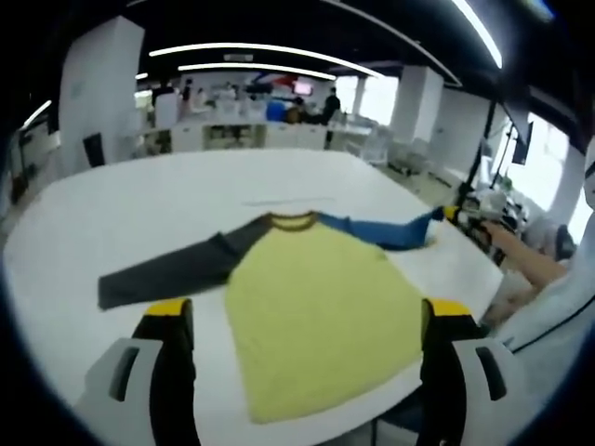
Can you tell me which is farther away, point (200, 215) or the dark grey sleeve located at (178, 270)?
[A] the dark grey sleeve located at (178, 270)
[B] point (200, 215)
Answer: [B] point (200, 215)
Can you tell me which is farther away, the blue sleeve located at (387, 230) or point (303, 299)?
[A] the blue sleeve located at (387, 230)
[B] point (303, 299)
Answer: [A] the blue sleeve located at (387, 230)
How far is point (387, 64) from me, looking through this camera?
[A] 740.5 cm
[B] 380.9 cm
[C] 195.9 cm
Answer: [B] 380.9 cm
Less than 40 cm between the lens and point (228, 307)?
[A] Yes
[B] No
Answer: [A] Yes
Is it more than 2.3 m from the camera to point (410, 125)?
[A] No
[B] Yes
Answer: [B] Yes
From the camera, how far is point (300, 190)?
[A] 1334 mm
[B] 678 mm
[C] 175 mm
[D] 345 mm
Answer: [B] 678 mm
